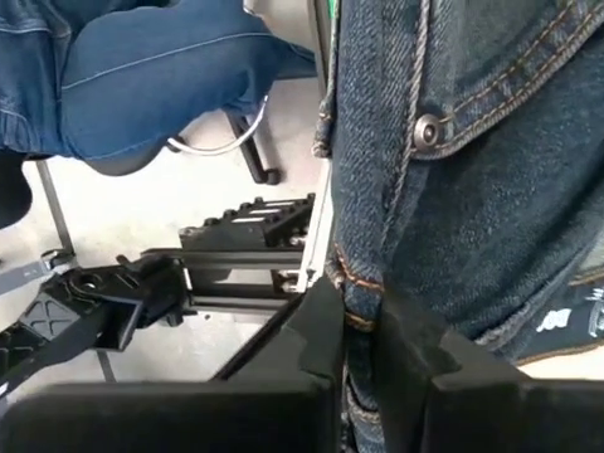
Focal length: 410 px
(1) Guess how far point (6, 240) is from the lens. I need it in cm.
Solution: 212.9
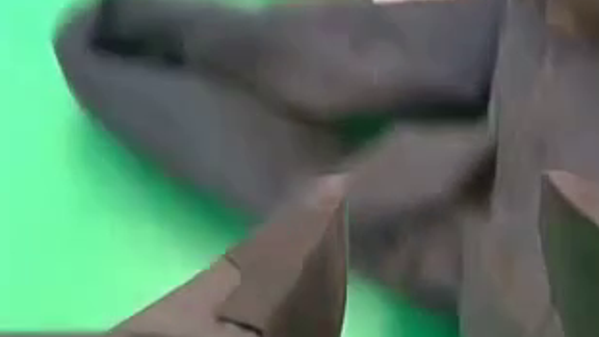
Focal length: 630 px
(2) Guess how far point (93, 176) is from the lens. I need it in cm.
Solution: 38.4
